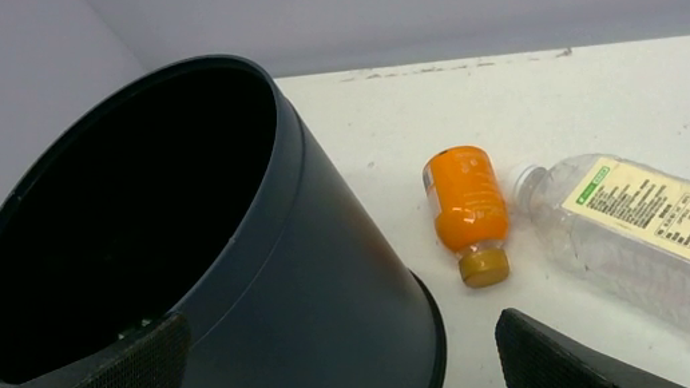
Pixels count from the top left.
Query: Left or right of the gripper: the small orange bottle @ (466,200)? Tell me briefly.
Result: To line up with the small orange bottle @ (466,200), the gripper must shift right.
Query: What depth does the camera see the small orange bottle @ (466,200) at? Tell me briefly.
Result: The camera sees the small orange bottle @ (466,200) at a depth of 43.9 centimetres.
